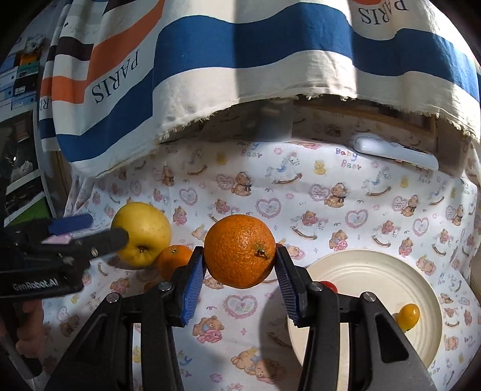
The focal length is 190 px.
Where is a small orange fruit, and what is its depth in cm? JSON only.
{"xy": [239, 244], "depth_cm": 10.3}
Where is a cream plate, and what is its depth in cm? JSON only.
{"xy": [356, 272], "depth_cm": 18.9}
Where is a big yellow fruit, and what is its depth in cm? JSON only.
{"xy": [147, 226], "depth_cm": 19.3}
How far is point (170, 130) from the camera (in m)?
0.145
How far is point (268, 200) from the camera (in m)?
0.256
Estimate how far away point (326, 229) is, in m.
0.247
